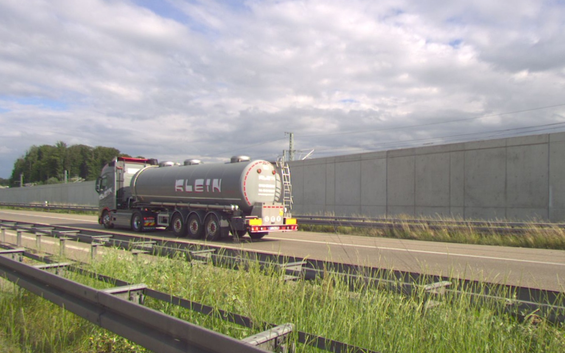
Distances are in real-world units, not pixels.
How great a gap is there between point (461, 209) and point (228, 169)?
14.8 metres

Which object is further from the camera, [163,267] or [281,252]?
[281,252]

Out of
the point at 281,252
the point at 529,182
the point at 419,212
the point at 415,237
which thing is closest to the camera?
the point at 281,252

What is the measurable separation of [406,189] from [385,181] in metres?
1.73

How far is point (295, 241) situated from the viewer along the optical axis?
17.2 meters

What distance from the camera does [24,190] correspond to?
77328mm

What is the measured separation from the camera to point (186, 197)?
1911 cm

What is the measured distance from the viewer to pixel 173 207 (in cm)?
2066

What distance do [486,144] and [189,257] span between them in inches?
845

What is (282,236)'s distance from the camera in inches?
673

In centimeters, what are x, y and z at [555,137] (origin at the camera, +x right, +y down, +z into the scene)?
(1410, -196, 2073)

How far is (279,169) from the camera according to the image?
14.8 metres

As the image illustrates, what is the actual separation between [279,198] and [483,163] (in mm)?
14510

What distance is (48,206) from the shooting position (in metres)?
58.5

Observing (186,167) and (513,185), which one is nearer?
(186,167)

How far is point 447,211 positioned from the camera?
24.8 m

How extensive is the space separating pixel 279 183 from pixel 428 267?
6359mm

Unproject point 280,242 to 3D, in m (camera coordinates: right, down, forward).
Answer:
(-0.06, 2.62, 17.41)

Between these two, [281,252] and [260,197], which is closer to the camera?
[281,252]

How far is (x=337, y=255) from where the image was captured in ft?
40.7

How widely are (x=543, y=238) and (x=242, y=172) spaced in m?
11.9

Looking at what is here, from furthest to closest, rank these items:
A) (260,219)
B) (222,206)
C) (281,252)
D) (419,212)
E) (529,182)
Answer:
(419,212)
(529,182)
(222,206)
(260,219)
(281,252)

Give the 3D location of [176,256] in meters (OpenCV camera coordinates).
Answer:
(-1.64, 1.21, 6.77)
